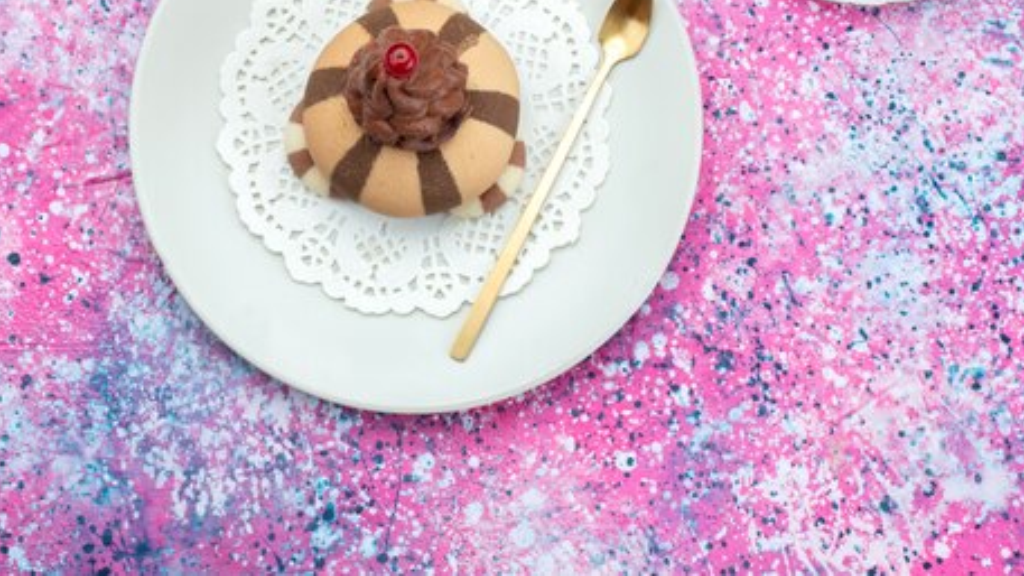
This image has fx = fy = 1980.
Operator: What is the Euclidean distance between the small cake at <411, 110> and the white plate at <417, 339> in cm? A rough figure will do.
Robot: About 11 cm, straight-line.
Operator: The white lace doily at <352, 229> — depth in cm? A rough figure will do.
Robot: Approximately 83 cm.
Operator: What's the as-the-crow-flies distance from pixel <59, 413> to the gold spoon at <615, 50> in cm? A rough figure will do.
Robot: That's roughly 29 cm.
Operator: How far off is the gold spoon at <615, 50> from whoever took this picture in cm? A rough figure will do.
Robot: 82 cm or so.
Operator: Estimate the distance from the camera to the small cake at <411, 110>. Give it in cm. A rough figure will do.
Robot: The small cake at <411, 110> sits about 77 cm away.
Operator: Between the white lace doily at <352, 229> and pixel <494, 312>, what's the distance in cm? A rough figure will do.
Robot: Approximately 7 cm.
